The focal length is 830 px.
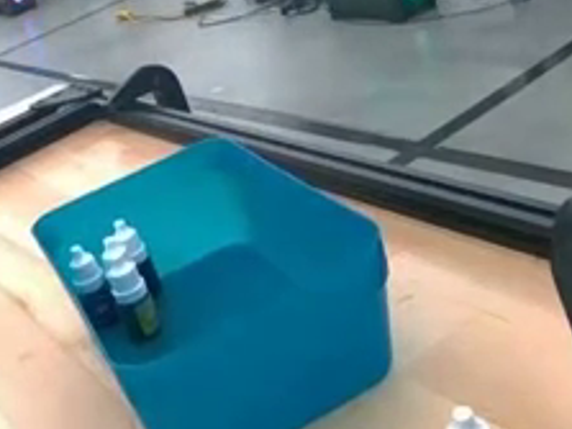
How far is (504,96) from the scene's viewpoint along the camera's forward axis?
2.592 m

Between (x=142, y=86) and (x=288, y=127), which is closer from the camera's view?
(x=142, y=86)

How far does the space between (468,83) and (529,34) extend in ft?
1.316

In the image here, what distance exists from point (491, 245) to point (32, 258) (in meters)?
0.313

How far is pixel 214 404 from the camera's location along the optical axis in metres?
0.350

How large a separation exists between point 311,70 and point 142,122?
254.2 cm

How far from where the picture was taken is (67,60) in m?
3.956

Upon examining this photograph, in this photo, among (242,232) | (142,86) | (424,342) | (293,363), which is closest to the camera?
(293,363)

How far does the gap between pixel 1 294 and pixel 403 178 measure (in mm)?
272

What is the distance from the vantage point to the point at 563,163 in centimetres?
216.6

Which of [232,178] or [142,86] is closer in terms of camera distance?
[232,178]

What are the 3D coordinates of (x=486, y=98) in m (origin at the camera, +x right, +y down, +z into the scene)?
(0.601, -0.358, 2.601)

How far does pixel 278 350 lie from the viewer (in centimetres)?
35.8

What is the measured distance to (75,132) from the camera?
793 mm

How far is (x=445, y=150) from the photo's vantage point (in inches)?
94.32

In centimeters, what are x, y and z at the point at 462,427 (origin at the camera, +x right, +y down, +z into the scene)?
(5.5, 6.7, 28.4)

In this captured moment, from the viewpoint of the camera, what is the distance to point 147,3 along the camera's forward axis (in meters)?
4.331

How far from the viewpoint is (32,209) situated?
0.657 meters

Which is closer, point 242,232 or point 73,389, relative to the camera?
point 73,389

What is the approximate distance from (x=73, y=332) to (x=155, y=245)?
0.070 m

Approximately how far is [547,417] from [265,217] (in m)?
0.207

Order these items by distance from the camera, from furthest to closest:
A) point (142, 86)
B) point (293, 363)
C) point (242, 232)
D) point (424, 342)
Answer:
point (142, 86) → point (242, 232) → point (424, 342) → point (293, 363)

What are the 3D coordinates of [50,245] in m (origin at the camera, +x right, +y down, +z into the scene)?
(-0.137, 0.018, 0.472)
